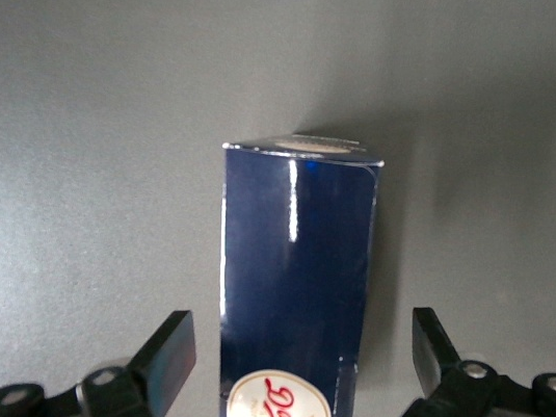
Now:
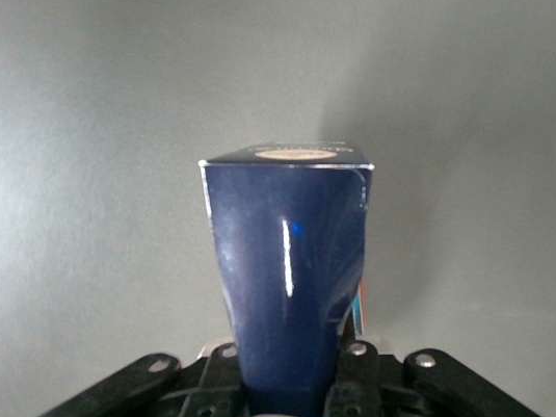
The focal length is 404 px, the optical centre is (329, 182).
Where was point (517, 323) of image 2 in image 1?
out of view
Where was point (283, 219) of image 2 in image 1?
moved
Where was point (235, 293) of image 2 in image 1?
moved
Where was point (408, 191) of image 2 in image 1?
[397, 170]
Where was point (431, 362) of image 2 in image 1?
on the gripper
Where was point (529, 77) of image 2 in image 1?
out of view
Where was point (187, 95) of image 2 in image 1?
[100, 107]
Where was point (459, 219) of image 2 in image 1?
[468, 192]
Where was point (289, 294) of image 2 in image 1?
moved
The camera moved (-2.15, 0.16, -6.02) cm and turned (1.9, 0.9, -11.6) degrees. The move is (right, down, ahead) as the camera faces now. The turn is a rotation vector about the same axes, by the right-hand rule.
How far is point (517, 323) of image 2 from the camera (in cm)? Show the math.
Match in image 1: out of view, so can't triangulate
Depth: about 28.4 cm
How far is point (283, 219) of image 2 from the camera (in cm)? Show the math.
Match in image 1: it moved, so can't triangulate
Depth: about 9.2 cm
